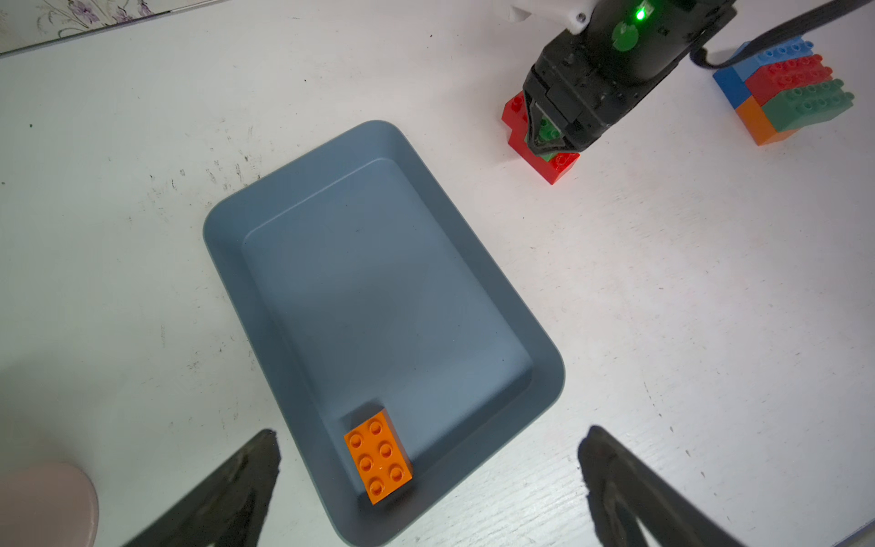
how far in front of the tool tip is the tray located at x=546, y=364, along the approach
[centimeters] 12.5 cm.
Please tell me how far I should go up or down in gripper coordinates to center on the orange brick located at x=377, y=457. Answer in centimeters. Down 12.4 cm.
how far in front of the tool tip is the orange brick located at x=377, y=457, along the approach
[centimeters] 7.7 cm.
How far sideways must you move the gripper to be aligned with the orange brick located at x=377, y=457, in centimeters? Left 3.9 cm.
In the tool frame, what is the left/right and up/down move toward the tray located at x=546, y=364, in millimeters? Right 92 mm, down 88 mm.
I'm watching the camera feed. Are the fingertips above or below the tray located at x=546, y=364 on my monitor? Below.
